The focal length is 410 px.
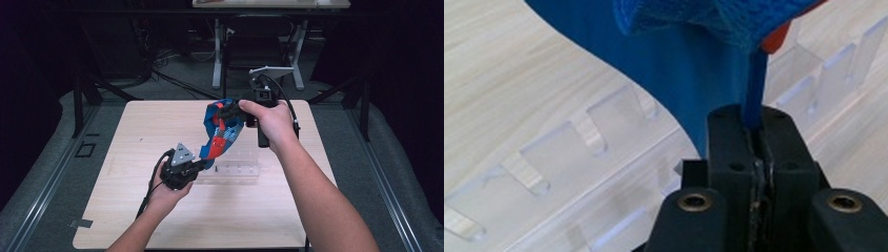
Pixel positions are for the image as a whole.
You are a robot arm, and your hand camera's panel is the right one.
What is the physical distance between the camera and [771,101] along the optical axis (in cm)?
29.1

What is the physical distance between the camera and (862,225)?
0.064 meters

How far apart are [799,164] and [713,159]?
18 mm

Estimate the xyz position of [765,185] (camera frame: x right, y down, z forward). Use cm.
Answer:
(2.1, 1.3, 8.3)

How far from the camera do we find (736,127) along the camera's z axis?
0.099 meters

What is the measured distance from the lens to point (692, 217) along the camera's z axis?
0.068 metres

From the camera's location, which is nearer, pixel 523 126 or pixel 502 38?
pixel 523 126

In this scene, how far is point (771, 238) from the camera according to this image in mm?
81

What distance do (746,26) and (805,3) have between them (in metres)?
0.012

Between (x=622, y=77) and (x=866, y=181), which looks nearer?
(x=866, y=181)

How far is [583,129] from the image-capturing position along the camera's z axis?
0.238 meters

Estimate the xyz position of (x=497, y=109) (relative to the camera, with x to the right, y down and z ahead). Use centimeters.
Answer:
(-12.4, -1.3, 31.7)

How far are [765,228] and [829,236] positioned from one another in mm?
21

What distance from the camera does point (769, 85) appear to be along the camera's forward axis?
0.299 meters

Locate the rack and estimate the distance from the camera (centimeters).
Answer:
(549, 166), 22.6 centimeters

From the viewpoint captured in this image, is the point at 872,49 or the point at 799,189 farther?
the point at 872,49

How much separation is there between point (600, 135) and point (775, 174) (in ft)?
0.583

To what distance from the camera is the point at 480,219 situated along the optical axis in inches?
8.55
